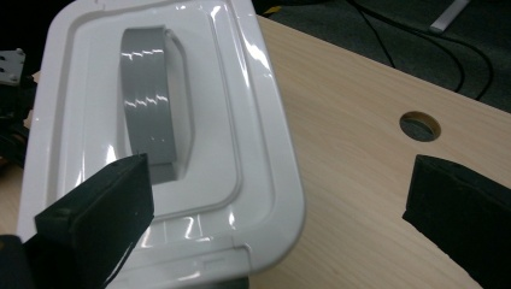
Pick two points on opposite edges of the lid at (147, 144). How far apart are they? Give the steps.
Actual size ≈ 18.1 cm
Edges: (29, 144), (291, 144)
Apparent size = 291 - 29 = 262 px
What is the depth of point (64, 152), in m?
0.183
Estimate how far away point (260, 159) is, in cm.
16.9
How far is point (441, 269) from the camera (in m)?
0.244
